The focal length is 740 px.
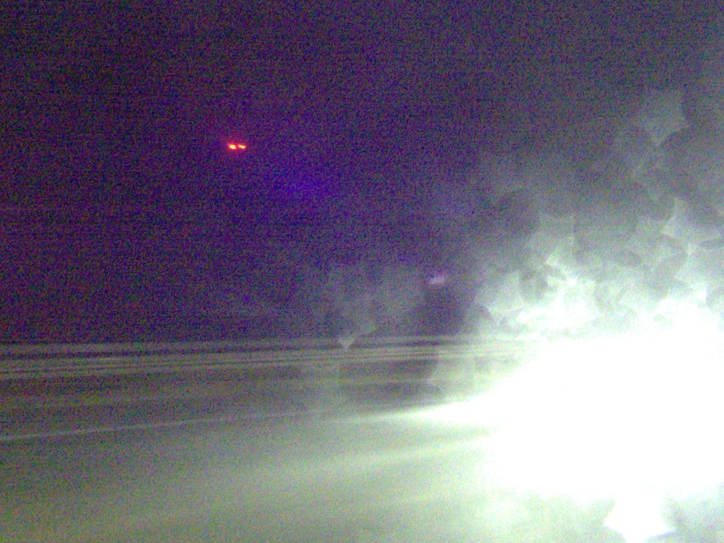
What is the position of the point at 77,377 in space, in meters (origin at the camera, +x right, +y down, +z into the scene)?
(-5.19, 1.92, 14.90)

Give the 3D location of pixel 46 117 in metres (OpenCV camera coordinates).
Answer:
(-8.43, -4.00, 22.30)

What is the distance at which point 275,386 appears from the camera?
14287 millimetres

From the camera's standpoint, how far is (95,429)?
9.70 meters

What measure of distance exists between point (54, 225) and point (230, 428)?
34.3ft

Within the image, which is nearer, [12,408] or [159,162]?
[12,408]

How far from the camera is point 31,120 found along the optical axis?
19.5m

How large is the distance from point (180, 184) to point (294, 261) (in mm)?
3911

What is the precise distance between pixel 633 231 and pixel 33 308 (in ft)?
70.8

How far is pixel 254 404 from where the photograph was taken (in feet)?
38.9

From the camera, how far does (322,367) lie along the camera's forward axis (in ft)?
57.2

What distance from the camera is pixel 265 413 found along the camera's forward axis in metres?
10.8

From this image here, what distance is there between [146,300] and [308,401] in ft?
28.3

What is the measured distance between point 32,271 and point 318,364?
6403 mm

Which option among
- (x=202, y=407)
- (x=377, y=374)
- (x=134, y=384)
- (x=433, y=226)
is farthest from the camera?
(x=433, y=226)

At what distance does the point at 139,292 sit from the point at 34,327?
7.54 ft

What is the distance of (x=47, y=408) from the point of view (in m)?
12.5

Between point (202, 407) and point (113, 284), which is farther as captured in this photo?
point (113, 284)

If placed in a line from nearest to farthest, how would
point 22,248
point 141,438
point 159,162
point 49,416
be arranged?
point 141,438 < point 49,416 < point 22,248 < point 159,162

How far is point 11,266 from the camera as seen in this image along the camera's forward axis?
19.1 meters

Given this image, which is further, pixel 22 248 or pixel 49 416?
pixel 22 248

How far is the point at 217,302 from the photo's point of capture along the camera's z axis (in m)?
22.2

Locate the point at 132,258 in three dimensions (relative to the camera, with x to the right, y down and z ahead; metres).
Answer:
(-5.35, -0.26, 18.98)
